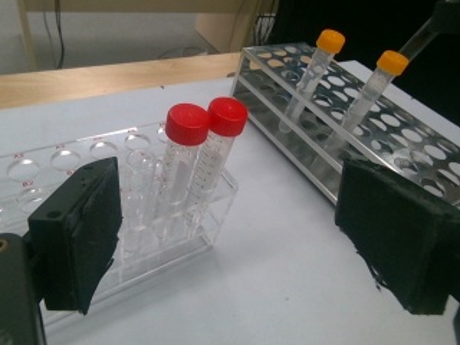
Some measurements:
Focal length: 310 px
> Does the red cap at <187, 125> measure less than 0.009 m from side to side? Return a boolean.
False
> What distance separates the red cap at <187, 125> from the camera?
14.3 cm
